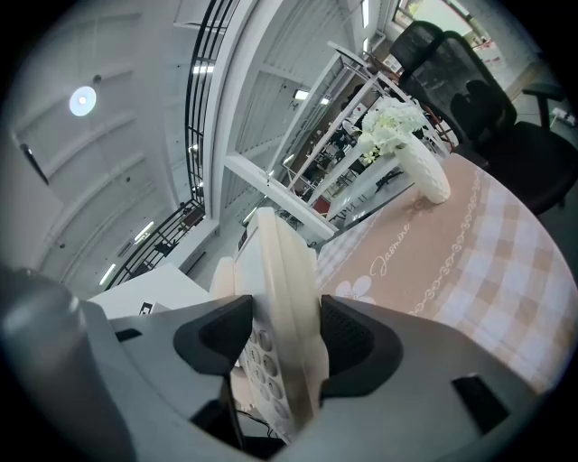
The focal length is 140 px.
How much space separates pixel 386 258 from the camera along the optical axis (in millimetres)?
364

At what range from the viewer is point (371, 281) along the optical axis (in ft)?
1.174

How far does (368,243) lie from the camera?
1.645 ft

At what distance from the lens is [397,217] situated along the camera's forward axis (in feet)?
1.395

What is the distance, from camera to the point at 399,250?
332 millimetres

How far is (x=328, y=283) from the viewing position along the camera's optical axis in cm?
57.5

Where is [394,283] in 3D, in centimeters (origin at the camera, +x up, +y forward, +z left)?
(-13.7, 28.0, -26.8)

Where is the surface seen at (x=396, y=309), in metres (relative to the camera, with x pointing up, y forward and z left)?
(-0.176, 0.230, -0.239)

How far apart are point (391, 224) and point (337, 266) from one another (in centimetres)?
30.1

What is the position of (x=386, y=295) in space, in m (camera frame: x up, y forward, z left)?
(-0.166, 0.280, -0.246)

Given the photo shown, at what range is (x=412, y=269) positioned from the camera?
255 mm

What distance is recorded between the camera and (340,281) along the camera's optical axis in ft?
1.668

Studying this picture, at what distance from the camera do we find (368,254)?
459 millimetres
